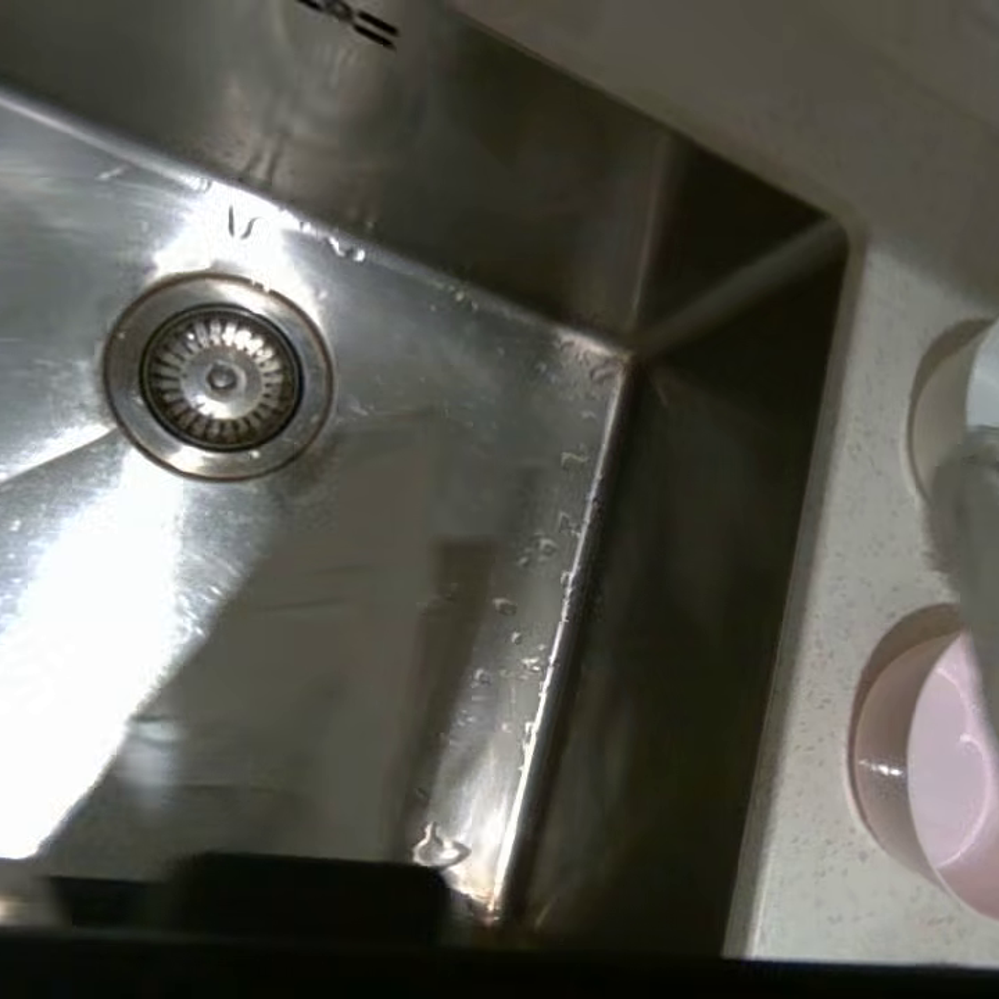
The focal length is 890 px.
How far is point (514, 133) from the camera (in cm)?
42.8
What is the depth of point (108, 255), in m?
0.49
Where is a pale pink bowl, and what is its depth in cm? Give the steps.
Location: (928, 772)
Opposite edges: (900, 655), (955, 895)
Span in pixels = sqrt((955 - 900)^2 + (895 - 655)^2) = 246 px
Real span: about 10.3 cm
Distance from the camera = focal length * real span / span in pixels = 890 * 10.3 / 246 = 37.3 cm
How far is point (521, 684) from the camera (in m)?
0.54
